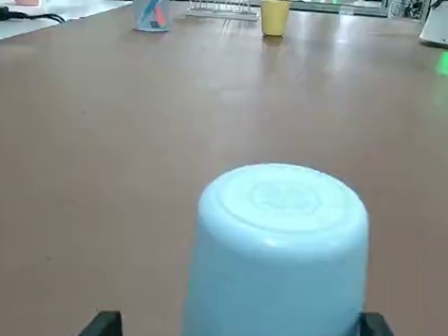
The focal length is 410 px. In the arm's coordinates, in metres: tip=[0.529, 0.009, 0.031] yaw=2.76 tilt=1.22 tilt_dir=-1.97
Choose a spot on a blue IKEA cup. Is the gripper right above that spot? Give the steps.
Blue IKEA cup: at (279, 286)
Where the gripper would land: (243, 318)
Gap right in the picture: about 0.011 m
Gap up in the picture: about -0.028 m, ignoring height (the point only appears above the landing spot because of the viewpoint)
Picture right, in the arm's axes = (cos(yaw), sin(yaw)) = (cos(2.76), sin(2.76)) = (-0.928, 0.372)
Picture up, in the arm's axes = (-sin(yaw), cos(yaw)) = (-0.372, -0.928)
Move = gap right * picture right + gap up * picture up = 0.011 * (-0.928, 0.372) + (-0.028) * (-0.372, -0.928) = (0.000, 0.030) m
New position = tip + move = (0.529, 0.009) + (0.000, 0.030) = (0.529, 0.039) m
Distance to move = sqrt(0.000^2 + 0.030^2) = 0.030 m
Lined up (within 0.02 m)? 0.030 >= 0.02, so no
